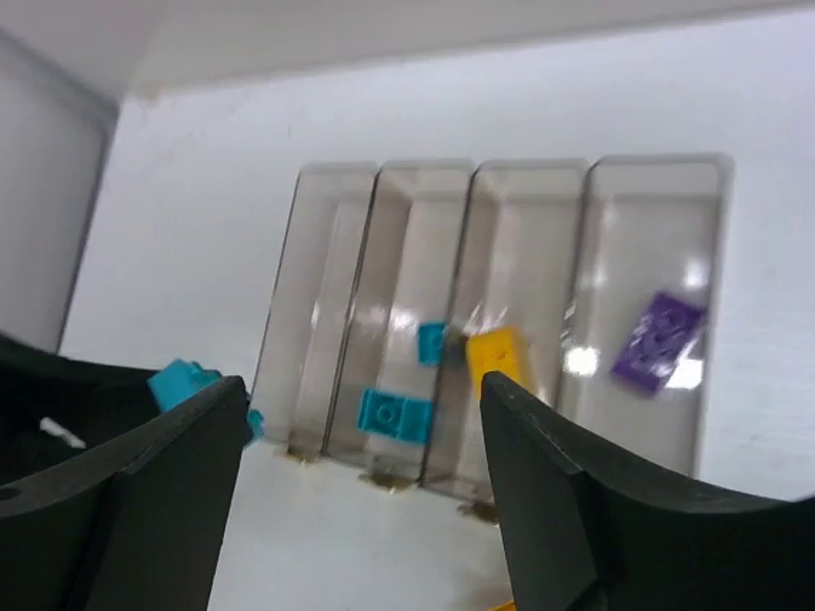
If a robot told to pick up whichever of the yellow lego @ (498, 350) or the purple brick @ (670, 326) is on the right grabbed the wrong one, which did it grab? the yellow lego
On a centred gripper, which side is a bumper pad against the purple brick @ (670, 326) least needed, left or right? left
